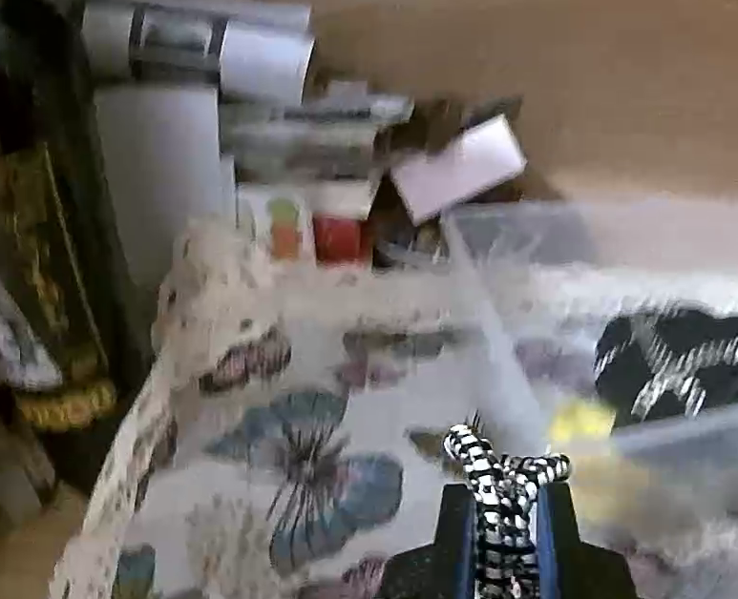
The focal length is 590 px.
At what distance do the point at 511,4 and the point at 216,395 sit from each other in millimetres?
293

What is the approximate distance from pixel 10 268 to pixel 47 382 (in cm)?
5.1

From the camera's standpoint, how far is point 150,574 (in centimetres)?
20.3

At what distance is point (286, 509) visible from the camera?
23.1 centimetres

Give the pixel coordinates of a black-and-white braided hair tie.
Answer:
(505,503)

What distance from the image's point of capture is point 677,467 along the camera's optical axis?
17.1cm

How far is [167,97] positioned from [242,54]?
4.0 centimetres

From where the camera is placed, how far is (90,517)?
226mm

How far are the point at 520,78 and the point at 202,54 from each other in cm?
21.8

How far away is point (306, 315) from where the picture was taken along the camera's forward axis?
311mm

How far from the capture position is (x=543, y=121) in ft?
1.248

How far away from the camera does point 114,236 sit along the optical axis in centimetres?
23.3

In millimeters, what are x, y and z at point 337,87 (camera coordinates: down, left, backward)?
(-123, 23, -328)

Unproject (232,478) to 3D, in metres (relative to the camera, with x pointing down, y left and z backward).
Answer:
(0.074, 0.061, -0.241)

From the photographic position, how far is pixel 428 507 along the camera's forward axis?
225 mm

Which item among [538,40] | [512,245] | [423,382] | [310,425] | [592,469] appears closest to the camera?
[592,469]

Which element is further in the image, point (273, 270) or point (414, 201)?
point (414, 201)

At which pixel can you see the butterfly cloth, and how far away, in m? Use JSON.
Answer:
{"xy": [281, 464], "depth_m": 0.246}

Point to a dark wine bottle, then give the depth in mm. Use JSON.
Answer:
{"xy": [18, 188], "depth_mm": 176}

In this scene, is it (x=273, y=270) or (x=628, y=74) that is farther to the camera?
(x=628, y=74)
